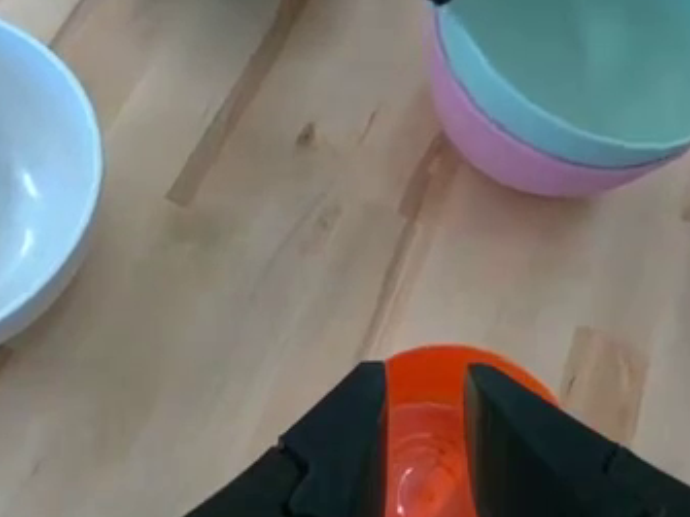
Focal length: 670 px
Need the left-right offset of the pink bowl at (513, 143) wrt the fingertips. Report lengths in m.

right by 0.058 m

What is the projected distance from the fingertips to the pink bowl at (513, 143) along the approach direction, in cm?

21.8 cm

